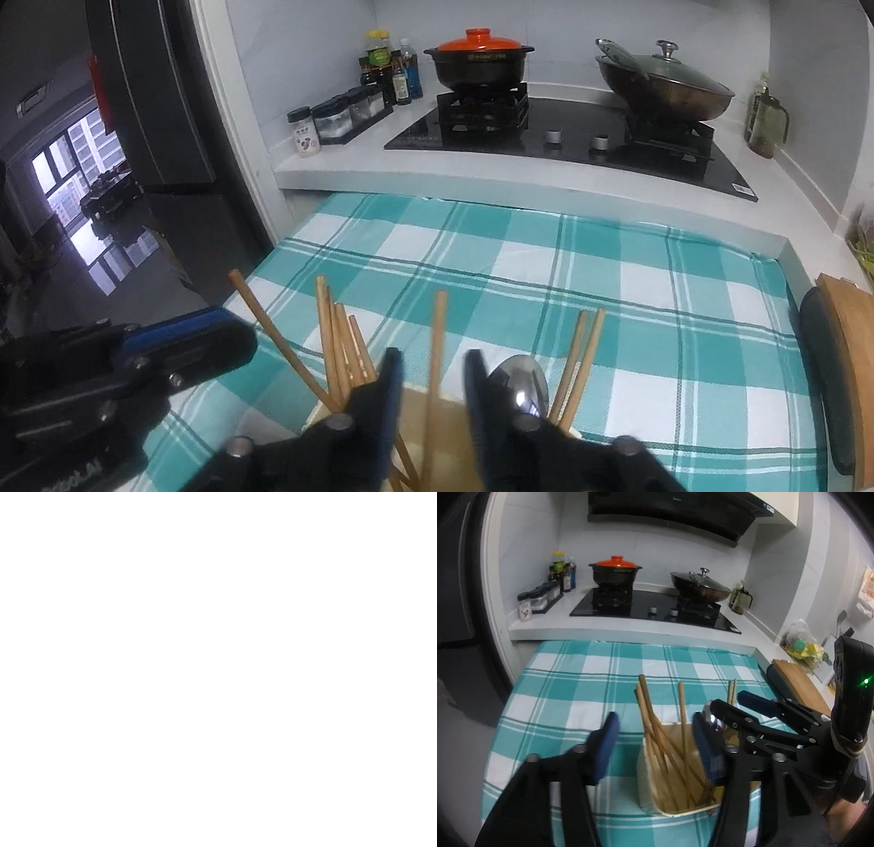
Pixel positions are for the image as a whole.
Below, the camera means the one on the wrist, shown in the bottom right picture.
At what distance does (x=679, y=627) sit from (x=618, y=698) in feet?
1.20

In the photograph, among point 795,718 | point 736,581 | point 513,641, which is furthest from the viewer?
point 736,581

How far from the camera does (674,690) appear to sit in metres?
0.44

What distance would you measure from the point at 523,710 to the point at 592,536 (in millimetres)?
960

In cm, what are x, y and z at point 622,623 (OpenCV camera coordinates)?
(-11.0, -16.9, 55.9)

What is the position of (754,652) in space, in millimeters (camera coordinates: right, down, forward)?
(437, -89, 641)

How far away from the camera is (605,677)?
435 mm

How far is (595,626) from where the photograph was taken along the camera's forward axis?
52.3 cm

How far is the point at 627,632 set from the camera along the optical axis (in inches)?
21.15

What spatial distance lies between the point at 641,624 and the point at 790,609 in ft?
2.48

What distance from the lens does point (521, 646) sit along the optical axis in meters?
0.51

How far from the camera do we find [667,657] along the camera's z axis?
0.55 m

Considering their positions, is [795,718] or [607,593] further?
[607,593]

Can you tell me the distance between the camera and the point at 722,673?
53.9 cm

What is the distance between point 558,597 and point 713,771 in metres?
0.90

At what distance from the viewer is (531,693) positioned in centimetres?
34.7

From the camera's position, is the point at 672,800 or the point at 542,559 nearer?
the point at 672,800
